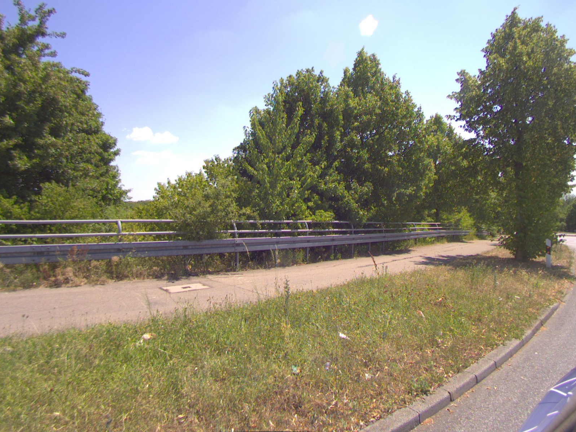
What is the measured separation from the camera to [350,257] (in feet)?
37.9

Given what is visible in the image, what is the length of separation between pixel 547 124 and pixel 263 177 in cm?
893

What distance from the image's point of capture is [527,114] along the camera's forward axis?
1155cm

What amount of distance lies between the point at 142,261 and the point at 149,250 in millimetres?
291

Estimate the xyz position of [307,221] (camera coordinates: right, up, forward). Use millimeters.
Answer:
(628, -184, 11542)

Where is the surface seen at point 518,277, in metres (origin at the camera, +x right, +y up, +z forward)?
(5.21, -1.33, 8.31)

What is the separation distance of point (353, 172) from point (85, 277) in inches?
402

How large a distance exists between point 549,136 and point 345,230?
27.3ft

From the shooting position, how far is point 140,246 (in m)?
7.12

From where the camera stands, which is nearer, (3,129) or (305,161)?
(3,129)

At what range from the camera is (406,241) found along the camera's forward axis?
1697 centimetres

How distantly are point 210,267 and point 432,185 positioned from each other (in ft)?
69.9

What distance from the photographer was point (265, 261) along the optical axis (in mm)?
9683

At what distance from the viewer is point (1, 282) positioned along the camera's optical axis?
564 centimetres

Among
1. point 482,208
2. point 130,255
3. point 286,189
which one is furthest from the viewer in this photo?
point 482,208

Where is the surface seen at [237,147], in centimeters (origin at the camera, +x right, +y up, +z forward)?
(-203, 264, 1423)

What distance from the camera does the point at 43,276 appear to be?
20.4 feet

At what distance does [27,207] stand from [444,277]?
956 centimetres

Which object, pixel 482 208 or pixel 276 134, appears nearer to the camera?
pixel 276 134

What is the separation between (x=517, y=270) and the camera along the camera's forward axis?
32.6ft

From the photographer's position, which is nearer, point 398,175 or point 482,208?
point 398,175

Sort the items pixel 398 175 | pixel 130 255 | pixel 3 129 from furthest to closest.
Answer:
pixel 398 175 > pixel 3 129 > pixel 130 255

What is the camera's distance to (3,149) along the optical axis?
7718 mm
